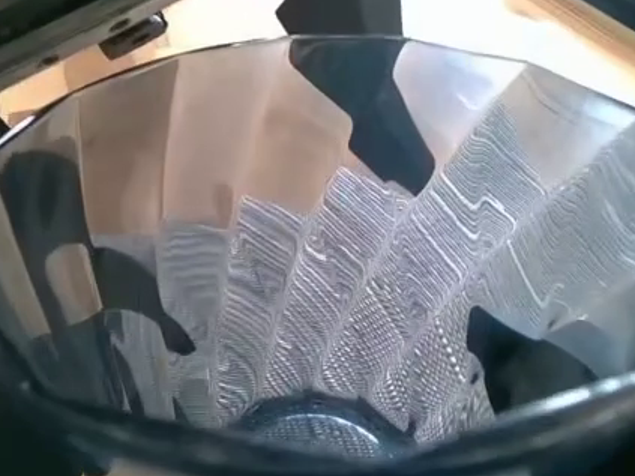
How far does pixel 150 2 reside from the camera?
0.410ft

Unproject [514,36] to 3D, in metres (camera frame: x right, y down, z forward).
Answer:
(0.140, -0.145, 0.373)

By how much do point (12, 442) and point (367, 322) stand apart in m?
0.122

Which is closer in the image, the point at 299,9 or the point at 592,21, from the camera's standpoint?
the point at 299,9

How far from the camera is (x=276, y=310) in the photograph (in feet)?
0.552

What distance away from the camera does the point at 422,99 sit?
0.143m

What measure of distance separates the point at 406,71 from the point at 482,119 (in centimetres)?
2.5

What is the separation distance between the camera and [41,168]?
100 millimetres

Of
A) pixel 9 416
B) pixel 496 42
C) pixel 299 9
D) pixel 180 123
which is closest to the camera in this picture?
pixel 9 416

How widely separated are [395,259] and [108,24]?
108mm

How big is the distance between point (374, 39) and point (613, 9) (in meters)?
0.345

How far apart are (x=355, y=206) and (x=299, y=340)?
51 millimetres

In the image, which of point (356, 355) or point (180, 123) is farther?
point (356, 355)

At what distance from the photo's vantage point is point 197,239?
149 millimetres

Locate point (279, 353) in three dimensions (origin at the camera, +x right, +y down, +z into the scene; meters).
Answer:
(-0.014, 0.041, 0.172)

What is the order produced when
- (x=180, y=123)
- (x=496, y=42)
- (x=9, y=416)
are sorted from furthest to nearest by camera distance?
(x=496, y=42) > (x=180, y=123) > (x=9, y=416)

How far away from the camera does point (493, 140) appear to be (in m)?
0.139

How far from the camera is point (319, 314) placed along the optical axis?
0.558 feet

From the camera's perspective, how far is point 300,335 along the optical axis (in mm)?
172

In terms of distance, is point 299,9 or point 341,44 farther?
point 299,9

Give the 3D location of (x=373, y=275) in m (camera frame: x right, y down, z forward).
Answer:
(0.018, 0.012, 0.165)

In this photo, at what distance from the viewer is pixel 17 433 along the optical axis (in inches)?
2.47

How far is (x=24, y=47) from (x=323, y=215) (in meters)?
0.096
